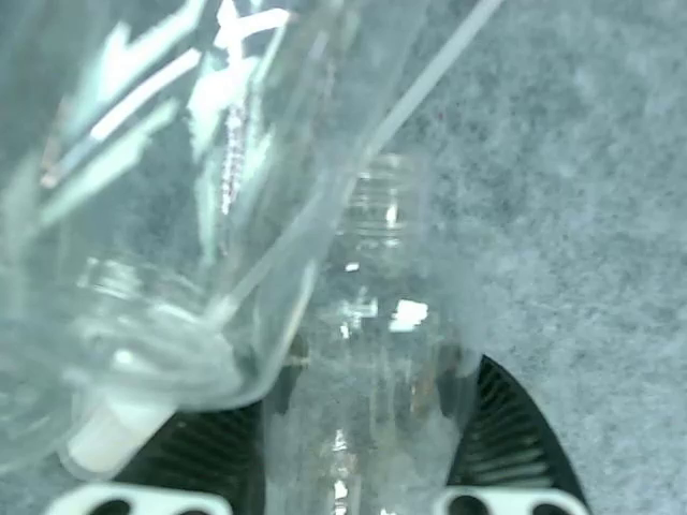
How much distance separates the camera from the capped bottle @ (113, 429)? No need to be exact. 13 cm.
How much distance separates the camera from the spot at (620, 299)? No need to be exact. 12 cm.
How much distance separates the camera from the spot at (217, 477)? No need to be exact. 10 cm.
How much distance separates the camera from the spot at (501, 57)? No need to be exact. 10 cm.
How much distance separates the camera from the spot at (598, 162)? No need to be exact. 11 cm.
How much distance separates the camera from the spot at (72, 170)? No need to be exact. 11 cm.
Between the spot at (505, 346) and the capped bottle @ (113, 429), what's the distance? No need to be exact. 10 cm.
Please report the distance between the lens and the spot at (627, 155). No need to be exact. 11 cm.
